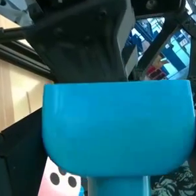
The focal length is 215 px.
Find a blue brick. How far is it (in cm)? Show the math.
Pixel: (118, 126)
Edges: (43, 138), (195, 138)
Apparent size = 195 - 43 = 152 px
Physical size ~ 6.0 cm
Depth = focal length * physical size / apparent size = 215 * 6.0 / 152 = 8.5 cm
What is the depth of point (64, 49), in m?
0.12
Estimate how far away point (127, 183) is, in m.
0.09
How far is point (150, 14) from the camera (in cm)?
17.6
